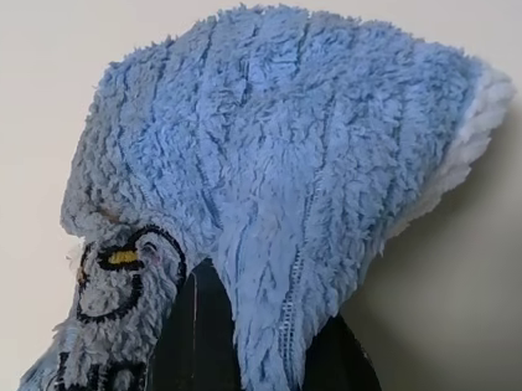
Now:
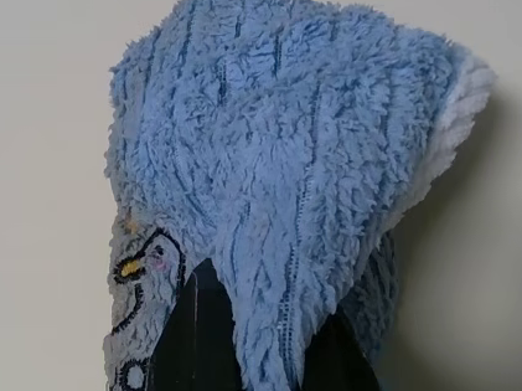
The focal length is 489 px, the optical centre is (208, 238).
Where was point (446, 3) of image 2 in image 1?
out of view
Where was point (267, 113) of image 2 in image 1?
moved
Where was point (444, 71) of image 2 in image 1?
moved
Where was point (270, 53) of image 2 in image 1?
moved
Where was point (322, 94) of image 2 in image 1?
moved
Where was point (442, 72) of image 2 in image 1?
moved
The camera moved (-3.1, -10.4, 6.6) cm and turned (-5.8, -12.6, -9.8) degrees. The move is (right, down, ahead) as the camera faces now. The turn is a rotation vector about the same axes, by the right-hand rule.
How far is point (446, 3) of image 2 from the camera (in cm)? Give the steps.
Same point in image 1: out of view, so can't triangulate
Estimated depth ≈ 12.0 cm
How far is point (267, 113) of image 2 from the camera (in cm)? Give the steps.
Same point in image 1: it moved, so can't triangulate
Estimated depth ≈ 9.7 cm
